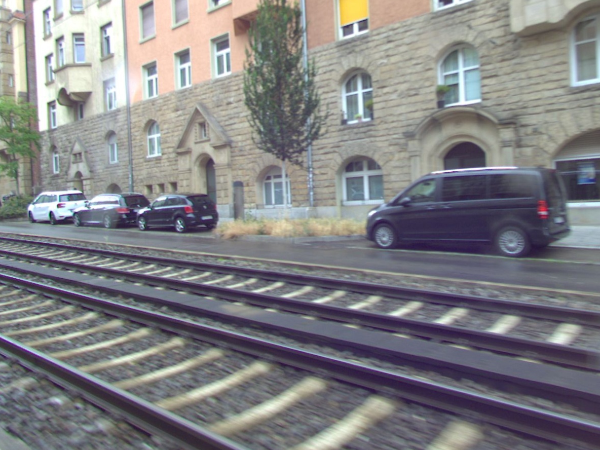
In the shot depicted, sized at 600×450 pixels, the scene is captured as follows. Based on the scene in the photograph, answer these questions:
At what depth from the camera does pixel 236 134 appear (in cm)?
2331

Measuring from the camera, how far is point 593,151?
1406cm

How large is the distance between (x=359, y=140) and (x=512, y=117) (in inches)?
225

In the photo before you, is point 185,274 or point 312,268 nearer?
point 312,268

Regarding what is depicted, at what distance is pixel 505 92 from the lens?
15059mm

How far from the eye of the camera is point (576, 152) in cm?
1434

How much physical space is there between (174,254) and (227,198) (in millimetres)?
11770

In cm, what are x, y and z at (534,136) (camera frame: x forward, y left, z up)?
(1460, -690, 253)

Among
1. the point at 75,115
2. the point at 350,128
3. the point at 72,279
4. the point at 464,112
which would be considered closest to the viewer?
the point at 72,279

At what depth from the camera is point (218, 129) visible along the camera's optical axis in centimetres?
2387

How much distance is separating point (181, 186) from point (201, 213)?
24.2 ft

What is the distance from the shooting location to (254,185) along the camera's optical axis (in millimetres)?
22820

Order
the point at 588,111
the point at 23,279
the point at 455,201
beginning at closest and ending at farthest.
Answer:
the point at 23,279, the point at 455,201, the point at 588,111

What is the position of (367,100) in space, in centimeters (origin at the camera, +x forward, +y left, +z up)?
(1929, -259, 470)

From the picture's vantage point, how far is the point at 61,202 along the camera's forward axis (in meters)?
25.7

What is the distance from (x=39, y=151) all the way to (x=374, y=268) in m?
31.0

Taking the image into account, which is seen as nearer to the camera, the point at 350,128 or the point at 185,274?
the point at 185,274

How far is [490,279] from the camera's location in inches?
328

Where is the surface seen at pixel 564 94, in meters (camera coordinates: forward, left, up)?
(13.98, -7.49, 3.60)

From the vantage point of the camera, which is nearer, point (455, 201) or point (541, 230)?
point (541, 230)

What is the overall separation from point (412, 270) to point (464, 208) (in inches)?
119

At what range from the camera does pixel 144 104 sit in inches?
1118

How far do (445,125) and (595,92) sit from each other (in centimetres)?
442
